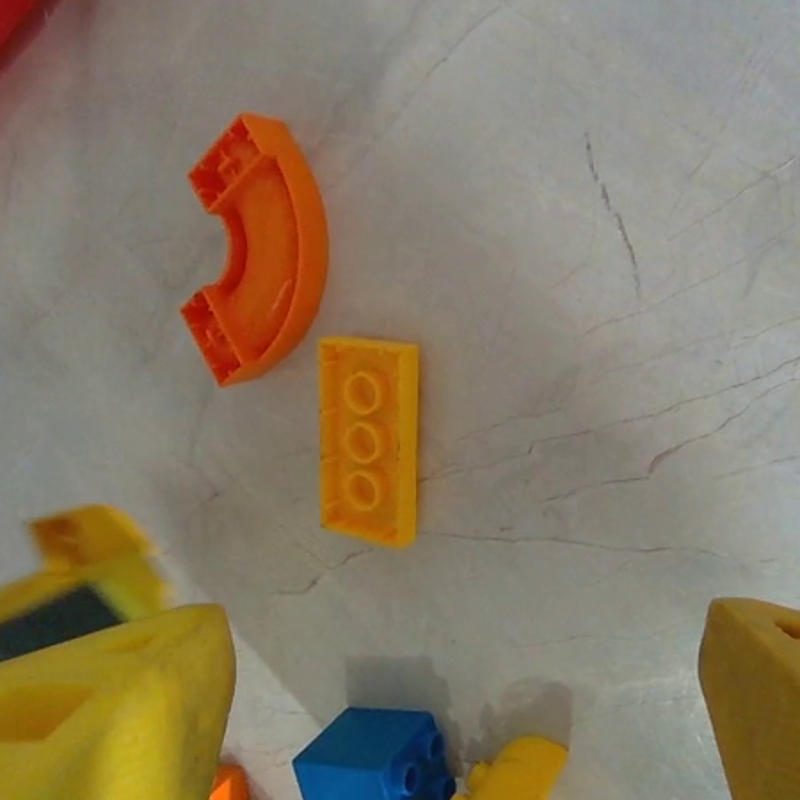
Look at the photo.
Getting the TCP in line with the yellow brick at column 509, row 774 takes 1 cm to the right and 13 cm down.
Centering the claw on the curved brick at column 269, row 244 means moving it 6 cm to the left and 1 cm up.
The TCP reaches the blue brick at column 370, row 765 after a tool-frame translation of 3 cm to the left, 13 cm down and 7 cm forward.
From the lens, the curved brick at column 269, row 244 is about 22 cm away.
